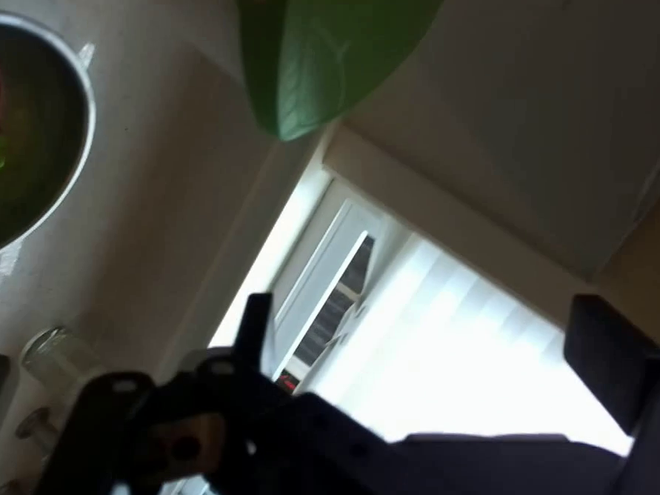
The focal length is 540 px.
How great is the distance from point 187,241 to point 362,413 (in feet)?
1.170

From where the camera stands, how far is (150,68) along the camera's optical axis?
0.564 metres

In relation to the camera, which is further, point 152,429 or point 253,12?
point 253,12

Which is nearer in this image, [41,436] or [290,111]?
[290,111]

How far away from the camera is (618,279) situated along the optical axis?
0.610 meters

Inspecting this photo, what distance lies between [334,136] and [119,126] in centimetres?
26.3

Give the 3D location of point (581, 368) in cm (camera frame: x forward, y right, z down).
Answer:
(15.4, 7.0, 3.4)

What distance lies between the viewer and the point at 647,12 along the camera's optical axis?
549 mm

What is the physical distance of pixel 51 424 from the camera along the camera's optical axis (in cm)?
77.8

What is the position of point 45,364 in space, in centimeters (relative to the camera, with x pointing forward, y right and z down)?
(69.3, -36.8, 15.1)

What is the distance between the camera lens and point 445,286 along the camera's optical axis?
0.734 metres

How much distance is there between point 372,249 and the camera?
2.484ft

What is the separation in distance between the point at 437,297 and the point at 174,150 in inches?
15.62

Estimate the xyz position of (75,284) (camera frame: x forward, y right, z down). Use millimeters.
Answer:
(686, -324, 47)

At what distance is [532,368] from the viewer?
28.23 inches

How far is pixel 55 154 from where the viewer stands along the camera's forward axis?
439 millimetres

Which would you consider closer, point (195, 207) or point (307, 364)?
point (195, 207)

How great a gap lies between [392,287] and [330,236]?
11.3cm

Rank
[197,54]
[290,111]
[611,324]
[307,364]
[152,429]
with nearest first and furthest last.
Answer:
[152,429]
[611,324]
[290,111]
[197,54]
[307,364]

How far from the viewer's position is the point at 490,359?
28.85 inches

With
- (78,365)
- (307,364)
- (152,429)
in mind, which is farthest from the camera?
(307,364)

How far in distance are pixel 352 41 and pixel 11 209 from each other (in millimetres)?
294

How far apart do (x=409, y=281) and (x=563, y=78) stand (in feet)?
1.021
